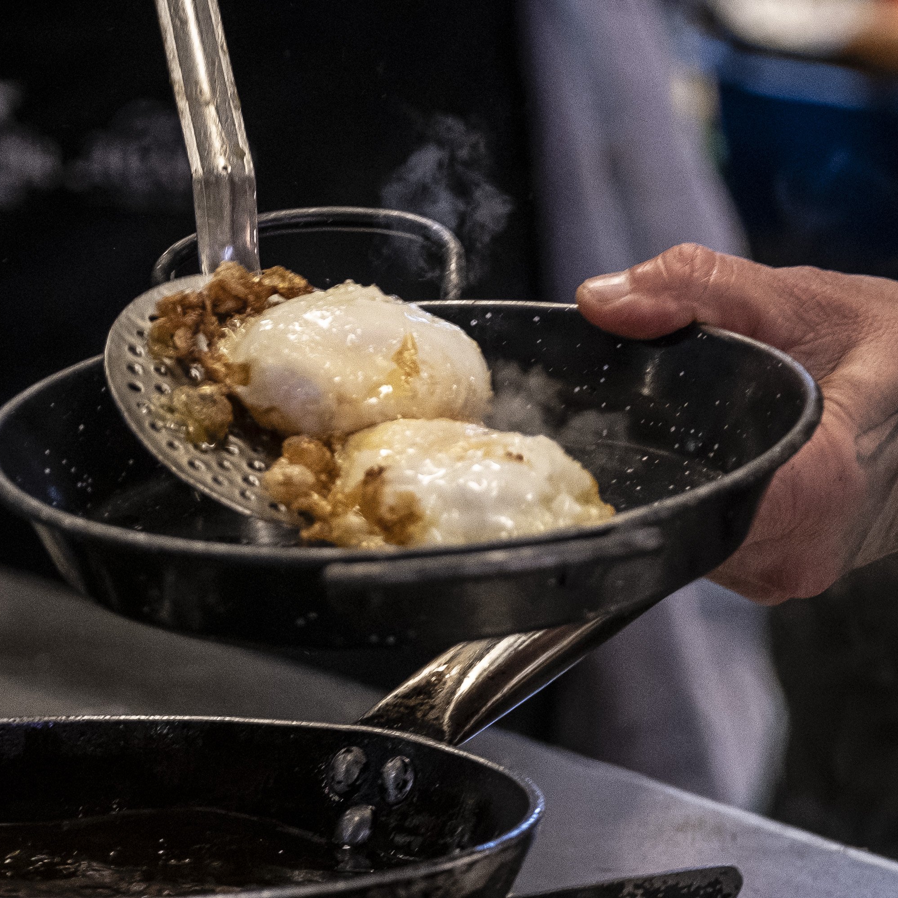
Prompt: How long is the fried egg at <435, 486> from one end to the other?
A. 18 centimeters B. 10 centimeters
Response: B

